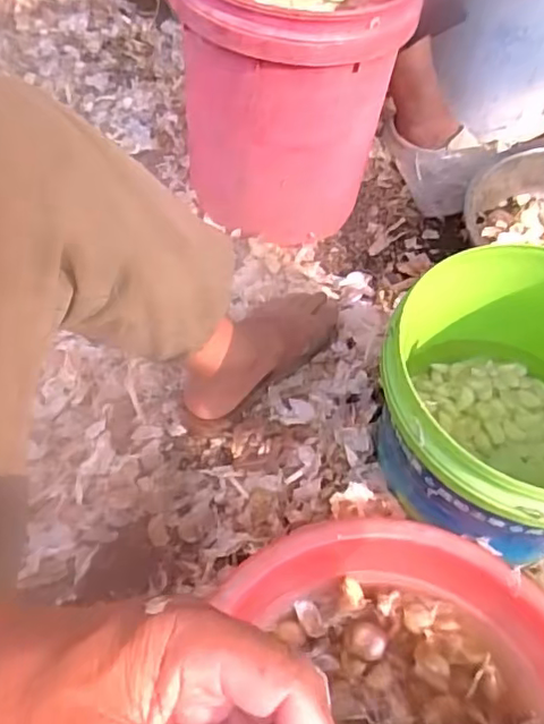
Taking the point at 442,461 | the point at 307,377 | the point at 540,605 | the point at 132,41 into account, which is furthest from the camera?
the point at 132,41

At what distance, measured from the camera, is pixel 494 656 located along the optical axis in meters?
0.62

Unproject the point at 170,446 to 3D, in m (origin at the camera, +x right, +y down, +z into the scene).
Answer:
(-0.121, 0.100, 0.781)

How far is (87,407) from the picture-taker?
2.577 ft

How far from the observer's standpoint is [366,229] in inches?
39.35

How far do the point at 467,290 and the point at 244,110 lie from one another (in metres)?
0.36

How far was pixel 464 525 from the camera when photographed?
63.8 centimetres

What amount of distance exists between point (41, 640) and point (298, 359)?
0.61 m

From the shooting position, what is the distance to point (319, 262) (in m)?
0.95

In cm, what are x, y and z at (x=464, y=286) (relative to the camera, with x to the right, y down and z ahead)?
(19.9, -7.9, 65.4)

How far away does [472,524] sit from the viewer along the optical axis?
2.080 ft

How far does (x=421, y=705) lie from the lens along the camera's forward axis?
0.60 metres

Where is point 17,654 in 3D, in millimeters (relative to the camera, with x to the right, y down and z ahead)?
(-86, 99, 229)

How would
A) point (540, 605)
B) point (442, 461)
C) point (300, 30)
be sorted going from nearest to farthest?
point (442, 461) < point (540, 605) < point (300, 30)

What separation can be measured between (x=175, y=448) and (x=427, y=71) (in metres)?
0.69

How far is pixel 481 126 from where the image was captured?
1.11 metres

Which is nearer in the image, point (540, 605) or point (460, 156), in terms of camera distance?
point (540, 605)

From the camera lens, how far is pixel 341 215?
3.140ft

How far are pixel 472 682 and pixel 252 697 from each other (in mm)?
447

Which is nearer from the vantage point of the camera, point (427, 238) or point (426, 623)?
point (426, 623)

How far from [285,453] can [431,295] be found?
9.88 inches

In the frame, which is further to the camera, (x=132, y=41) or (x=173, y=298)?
(x=132, y=41)

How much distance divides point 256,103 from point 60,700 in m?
0.69
